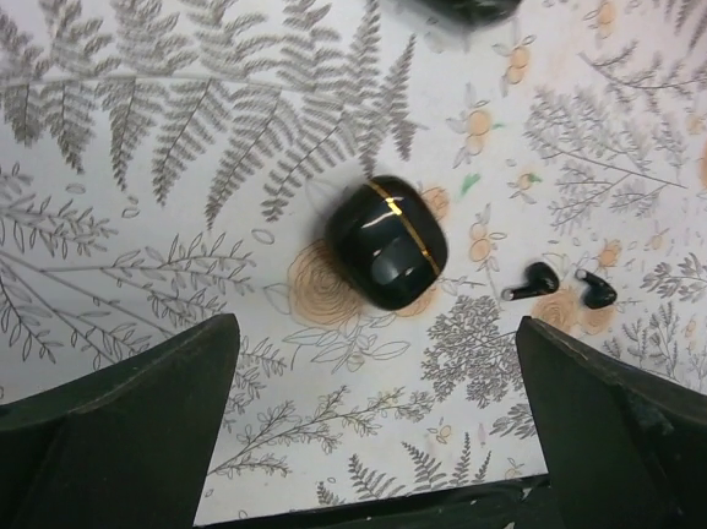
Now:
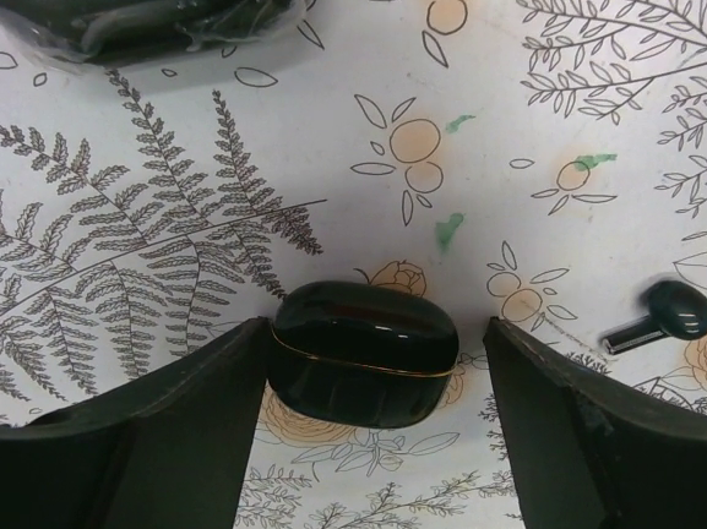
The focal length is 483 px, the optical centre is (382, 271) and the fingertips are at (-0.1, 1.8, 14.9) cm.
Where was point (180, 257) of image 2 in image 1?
[327, 115]
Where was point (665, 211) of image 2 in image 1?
[547, 221]
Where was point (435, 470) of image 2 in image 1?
[379, 379]
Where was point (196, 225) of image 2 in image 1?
[352, 101]
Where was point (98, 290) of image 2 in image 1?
[250, 105]
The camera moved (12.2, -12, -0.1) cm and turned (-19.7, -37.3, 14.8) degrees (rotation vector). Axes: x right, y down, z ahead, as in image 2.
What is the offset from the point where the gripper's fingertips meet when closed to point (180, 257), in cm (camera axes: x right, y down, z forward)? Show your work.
Match in image 1: (327, 115)
Lens distortion: small
With the camera's turn undone = (327, 115) rotated by (19.7, 37.3, -14.8) degrees = (609, -166)
Shift in x = 609 - 180 = 429 px
Pixels from centre = 609 - 382 = 227 px
Depth = (focal length * move right - pixels from centre * move ahead) / shift = (483 * 12.2 - 227 * (-0.1)) / 429 = (5892.6 - (-22.7)) / 429 = 5915.3 / 429 = 13.8 cm
Right of the camera = (x - centre x) * depth / focal length = (180 - 382) * 13.8 / 483 = -5.8 cm
Down from the camera = (y - centre y) * depth / focal length = (257 - 271) * 13.8 / 483 = -0.4 cm
Offset = (right, down, depth) - fingertips = (-5.8, -0.4, 13.8) - (-0.1, 1.8, 14.9) = (-5.7, -2.2, -1.1) cm
Would closing now pinch that exact spot? no
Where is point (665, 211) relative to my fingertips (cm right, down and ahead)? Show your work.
Match in image 1: (547, 221)
Lens distortion: small
With the camera's turn undone = (547, 221) rotated by (19.7, 37.3, -14.8) degrees = (1122, -235)
Shift in x = 1122 - 665 = 457 px
Pixels from centre = 1122 - 382 = 740 px
Depth = (focal length * move right - pixels from centre * move ahead) / shift = (483 * 12.2 - 740 * (-0.1)) / 457 = (5892.6 - (-74)) / 457 = 5966.6 / 457 = 13.1 cm
Right of the camera = (x - centre x) * depth / focal length = (665 - 382) * 13.1 / 483 = 7.7 cm
Down from the camera = (y - centre y) * depth / focal length = (211 - 271) * 13.1 / 483 = -1.6 cm
Offset = (right, down, depth) - fingertips = (7.7, -1.6, 13.1) - (-0.1, 1.8, 14.9) = (7.8, -3.4, -1.8) cm
Would closing now pinch that exact spot? no
